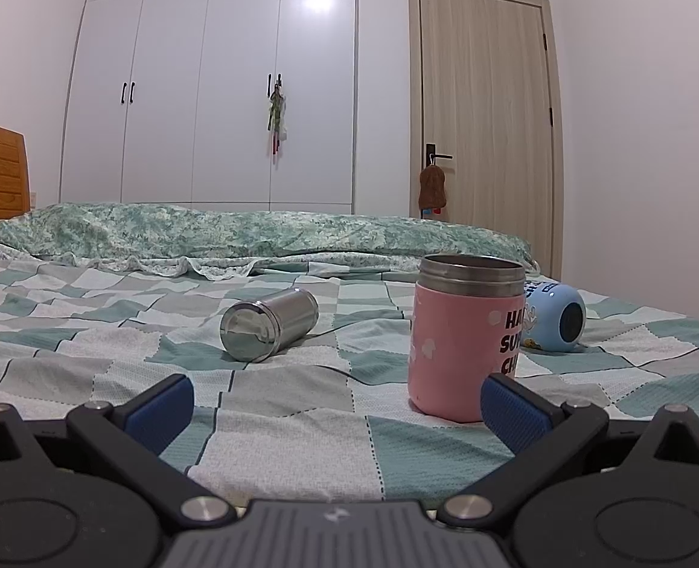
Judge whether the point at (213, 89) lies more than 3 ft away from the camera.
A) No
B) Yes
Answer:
B
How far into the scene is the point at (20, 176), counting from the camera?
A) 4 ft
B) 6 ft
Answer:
B
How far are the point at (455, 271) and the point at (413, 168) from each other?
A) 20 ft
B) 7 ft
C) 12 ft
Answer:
B
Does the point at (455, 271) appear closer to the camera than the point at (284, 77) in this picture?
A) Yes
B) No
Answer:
A
